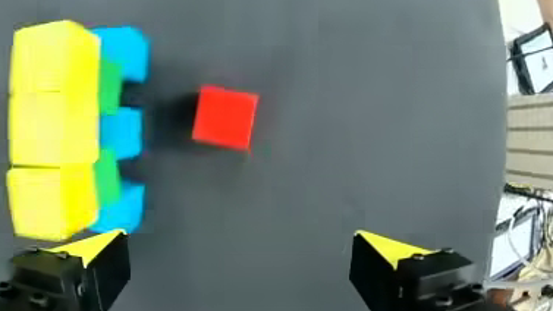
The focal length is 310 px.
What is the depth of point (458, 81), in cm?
18.9
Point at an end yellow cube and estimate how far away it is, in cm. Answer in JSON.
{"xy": [56, 56], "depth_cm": 10.8}
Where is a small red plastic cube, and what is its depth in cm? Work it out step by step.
Position in the image: (226, 112)
Edges: (219, 146), (230, 90)
Apparent size = √((230 - 219)² + (146 - 90)²) = 57 px
Real size ≈ 3.1 cm
Distance from the camera = focal length · real size / apparent size = 310 · 3.1 / 57 = 16.9 cm
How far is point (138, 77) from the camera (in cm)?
18.4
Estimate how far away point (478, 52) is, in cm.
18.8
